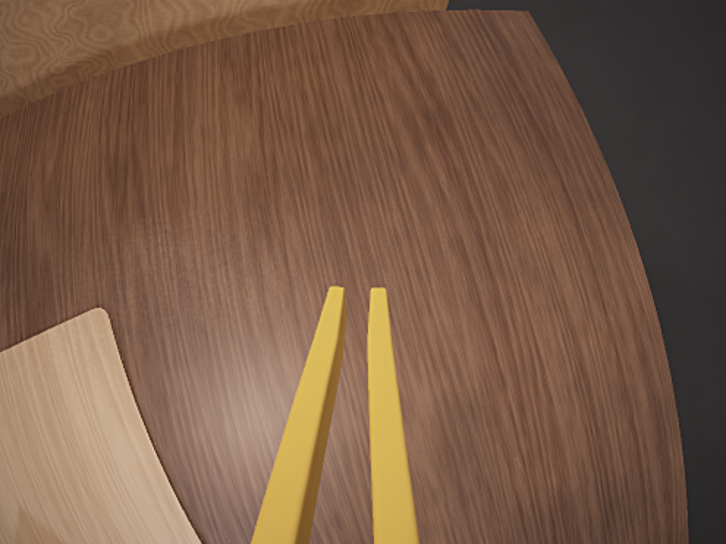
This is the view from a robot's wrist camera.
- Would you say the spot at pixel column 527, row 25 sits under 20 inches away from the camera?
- yes
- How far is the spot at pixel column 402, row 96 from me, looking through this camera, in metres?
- 0.234 metres
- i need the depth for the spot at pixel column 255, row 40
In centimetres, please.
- 23.7 centimetres
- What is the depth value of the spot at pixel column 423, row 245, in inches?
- 8.5 inches
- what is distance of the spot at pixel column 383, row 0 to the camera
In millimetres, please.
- 397 millimetres
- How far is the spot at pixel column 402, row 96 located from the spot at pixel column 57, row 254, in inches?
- 9.4 inches
